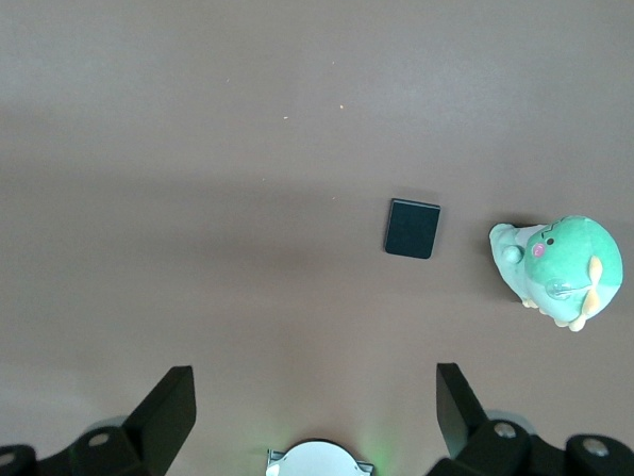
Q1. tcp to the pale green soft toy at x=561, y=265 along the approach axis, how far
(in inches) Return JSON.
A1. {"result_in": 11.4}

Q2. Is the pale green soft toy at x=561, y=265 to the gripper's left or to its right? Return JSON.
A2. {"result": "right"}

